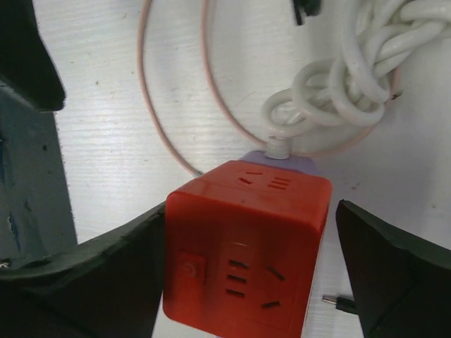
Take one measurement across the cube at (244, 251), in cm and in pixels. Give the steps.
Physical span ≈ 5.8 cm
Endpoints: (165, 235), (315, 266)
Span in pixels = √((315 - 165)² + (266 - 235)²) = 153 px
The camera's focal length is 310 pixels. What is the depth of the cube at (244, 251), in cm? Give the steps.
Distance = focal length × physical span / span in pixels = 310 × 5.8 / 153 = 11.8 cm
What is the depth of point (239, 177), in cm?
14.0
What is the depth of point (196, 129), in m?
0.200
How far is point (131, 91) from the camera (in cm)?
20.4
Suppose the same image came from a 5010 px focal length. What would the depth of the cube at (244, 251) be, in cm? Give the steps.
Distance = focal length × physical span / span in pixels = 5010 × 5.8 / 153 = 189.9 cm
